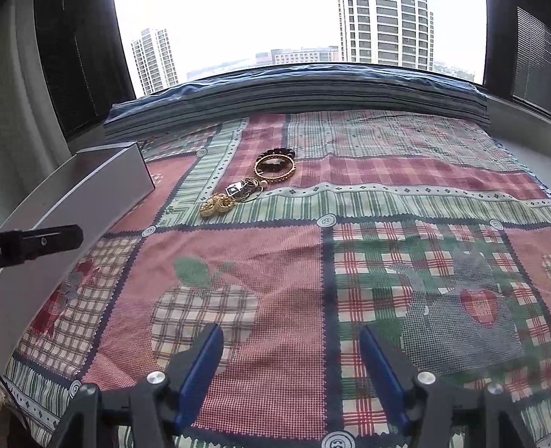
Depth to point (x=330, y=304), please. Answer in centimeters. 21.2 centimeters
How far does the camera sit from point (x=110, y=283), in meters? 0.271 meters
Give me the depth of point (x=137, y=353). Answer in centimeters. 19.3 centimeters
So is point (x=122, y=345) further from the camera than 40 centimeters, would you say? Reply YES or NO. NO
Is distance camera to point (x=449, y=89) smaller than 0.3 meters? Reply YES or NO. NO
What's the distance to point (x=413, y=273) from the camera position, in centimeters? 22.2 centimeters
